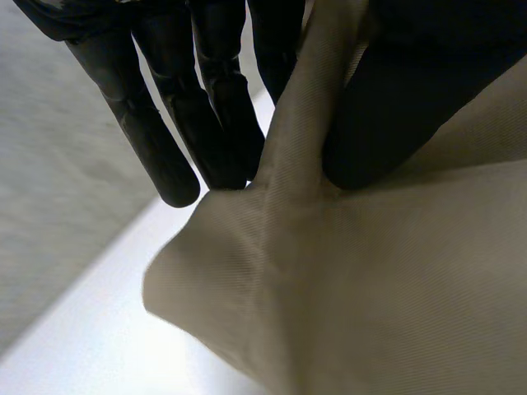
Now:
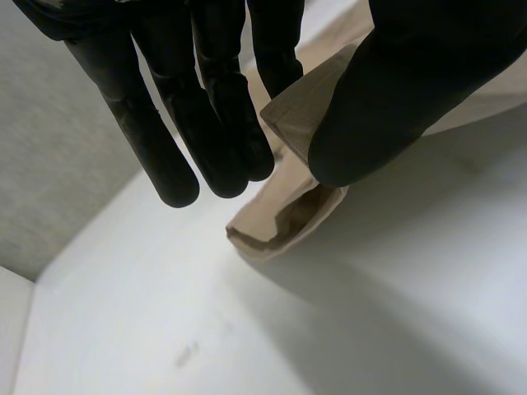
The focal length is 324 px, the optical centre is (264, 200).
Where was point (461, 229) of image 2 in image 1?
out of view
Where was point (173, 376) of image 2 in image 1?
out of view
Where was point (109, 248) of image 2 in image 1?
out of view
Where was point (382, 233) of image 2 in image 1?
out of view
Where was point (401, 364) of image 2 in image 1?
out of view
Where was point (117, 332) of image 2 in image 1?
out of view
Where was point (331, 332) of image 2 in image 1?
out of view
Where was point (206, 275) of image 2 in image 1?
out of view
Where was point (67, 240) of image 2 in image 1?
out of view
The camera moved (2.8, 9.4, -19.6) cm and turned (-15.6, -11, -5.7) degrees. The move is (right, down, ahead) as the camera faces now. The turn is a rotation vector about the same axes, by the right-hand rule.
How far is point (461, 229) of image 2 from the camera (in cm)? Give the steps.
Match in image 1: out of view, so can't triangulate
Depth by eye ≈ 20.9 cm
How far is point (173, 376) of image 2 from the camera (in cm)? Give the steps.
Match in image 1: out of view, so can't triangulate
Depth by eye ≈ 28.0 cm
